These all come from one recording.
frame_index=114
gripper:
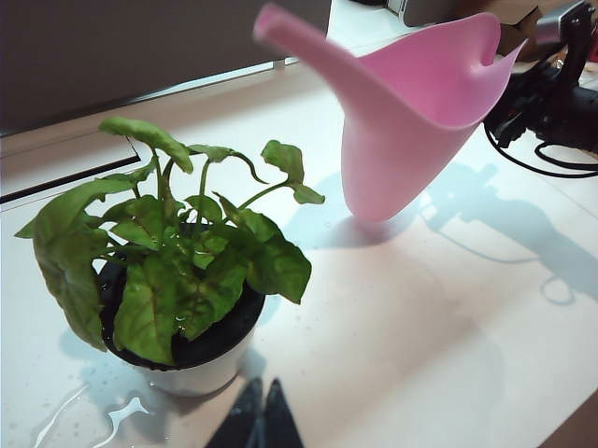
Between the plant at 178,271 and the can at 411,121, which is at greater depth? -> can
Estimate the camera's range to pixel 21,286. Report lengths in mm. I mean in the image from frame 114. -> 471
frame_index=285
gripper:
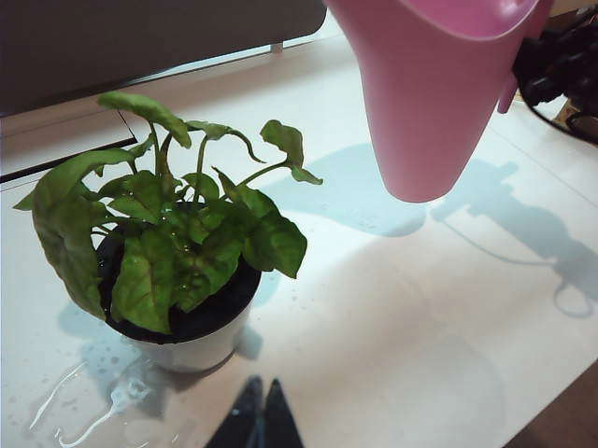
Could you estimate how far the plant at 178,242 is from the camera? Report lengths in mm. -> 263
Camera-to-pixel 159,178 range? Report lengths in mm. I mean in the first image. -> 281
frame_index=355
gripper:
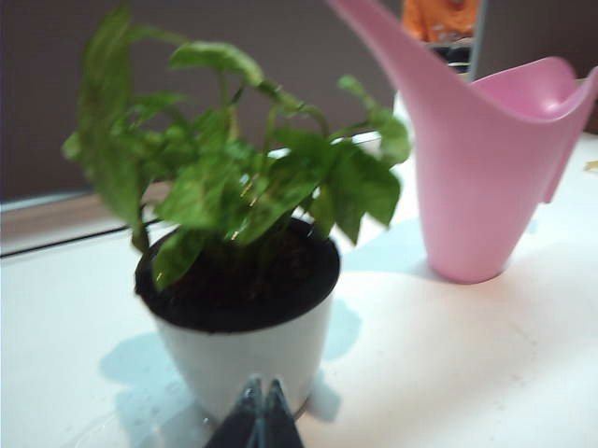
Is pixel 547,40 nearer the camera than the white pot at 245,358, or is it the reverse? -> white pot at 245,358
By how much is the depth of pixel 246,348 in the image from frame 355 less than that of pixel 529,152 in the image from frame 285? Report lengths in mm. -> 456
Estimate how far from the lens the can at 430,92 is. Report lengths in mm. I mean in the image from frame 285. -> 371
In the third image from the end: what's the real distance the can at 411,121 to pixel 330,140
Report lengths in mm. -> 329
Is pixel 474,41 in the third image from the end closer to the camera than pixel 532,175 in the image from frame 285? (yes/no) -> yes
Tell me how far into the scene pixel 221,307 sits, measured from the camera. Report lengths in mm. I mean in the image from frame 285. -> 324
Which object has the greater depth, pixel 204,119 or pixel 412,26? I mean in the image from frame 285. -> pixel 204,119
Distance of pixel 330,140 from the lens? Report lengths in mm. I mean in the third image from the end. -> 691
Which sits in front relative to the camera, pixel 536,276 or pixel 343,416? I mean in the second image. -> pixel 343,416
